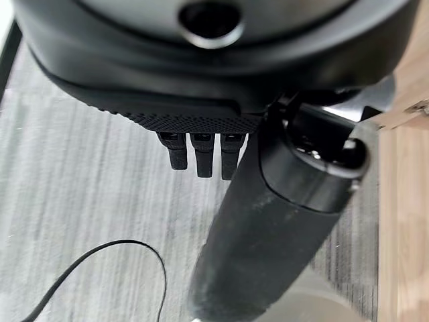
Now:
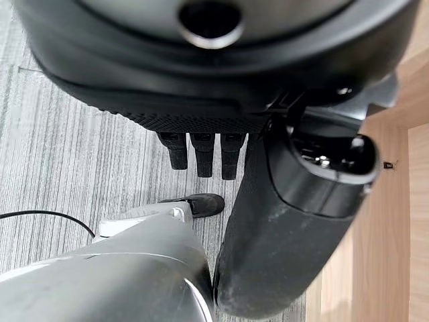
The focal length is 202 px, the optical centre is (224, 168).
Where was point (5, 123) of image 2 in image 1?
[109, 145]
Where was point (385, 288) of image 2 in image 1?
out of view
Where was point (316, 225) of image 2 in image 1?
on the gripper
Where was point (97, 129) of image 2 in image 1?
hidden
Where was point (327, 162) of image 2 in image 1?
moved
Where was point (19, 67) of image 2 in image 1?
hidden
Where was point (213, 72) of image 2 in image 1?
on the gripper
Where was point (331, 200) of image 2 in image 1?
moved
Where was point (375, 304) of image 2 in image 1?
out of view
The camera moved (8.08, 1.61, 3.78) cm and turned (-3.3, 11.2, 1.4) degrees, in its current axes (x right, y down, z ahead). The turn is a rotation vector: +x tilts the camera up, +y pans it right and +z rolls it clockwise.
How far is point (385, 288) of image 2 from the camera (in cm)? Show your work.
In image 1: out of view, so can't triangulate
Depth ≈ 52.4 cm
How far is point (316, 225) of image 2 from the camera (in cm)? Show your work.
In image 1: it moves with the camera, so can't triangulate
Depth ≈ 5.6 cm
